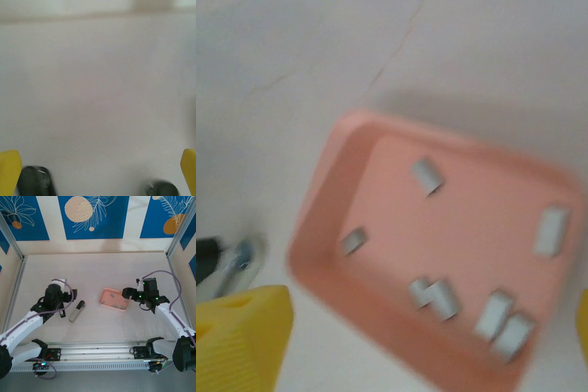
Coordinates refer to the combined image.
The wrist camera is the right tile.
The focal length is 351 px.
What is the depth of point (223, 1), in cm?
47.3
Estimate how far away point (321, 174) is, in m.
0.258
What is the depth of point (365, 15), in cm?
32.3
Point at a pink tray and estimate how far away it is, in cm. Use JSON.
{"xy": [486, 233], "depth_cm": 22.4}
